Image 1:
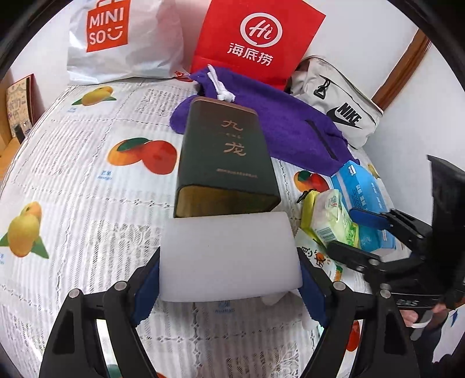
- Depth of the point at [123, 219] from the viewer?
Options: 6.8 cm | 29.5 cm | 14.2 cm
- 14.2 cm
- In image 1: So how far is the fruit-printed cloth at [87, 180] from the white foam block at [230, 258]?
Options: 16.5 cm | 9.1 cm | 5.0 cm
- 16.5 cm
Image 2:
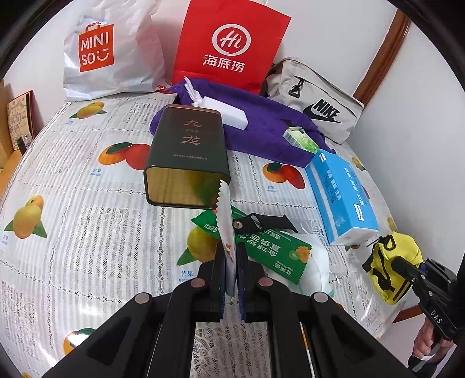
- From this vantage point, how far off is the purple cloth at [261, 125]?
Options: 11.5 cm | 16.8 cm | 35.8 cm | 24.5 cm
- 35.8 cm
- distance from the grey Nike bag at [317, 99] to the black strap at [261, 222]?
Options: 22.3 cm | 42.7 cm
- 42.7 cm
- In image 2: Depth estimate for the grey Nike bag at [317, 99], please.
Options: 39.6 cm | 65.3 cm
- 39.6 cm
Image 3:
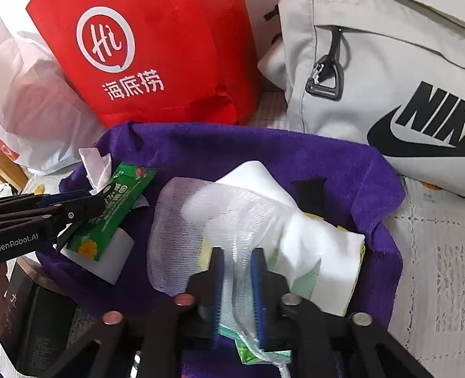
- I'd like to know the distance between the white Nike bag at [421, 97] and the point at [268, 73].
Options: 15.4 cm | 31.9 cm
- 15.4 cm
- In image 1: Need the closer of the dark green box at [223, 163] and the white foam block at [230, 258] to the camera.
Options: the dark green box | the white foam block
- the white foam block
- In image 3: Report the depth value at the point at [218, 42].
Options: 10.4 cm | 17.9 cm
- 17.9 cm
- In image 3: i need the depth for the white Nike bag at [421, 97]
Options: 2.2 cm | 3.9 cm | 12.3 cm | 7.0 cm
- 12.3 cm
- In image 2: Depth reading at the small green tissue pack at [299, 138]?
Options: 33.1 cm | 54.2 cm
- 33.1 cm
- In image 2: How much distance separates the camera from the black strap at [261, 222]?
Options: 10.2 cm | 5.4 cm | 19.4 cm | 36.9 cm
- 19.4 cm
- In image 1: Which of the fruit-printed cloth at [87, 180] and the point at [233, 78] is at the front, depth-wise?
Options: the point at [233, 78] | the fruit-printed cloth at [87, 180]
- the fruit-printed cloth at [87, 180]
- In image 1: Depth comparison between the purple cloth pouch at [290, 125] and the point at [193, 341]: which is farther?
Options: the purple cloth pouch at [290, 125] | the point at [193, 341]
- the purple cloth pouch at [290, 125]
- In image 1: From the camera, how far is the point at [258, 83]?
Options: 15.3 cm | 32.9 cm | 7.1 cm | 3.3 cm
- 32.9 cm
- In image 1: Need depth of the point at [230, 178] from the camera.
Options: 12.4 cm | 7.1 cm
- 12.4 cm
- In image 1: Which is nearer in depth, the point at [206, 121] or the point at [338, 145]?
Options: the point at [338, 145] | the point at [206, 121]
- the point at [206, 121]
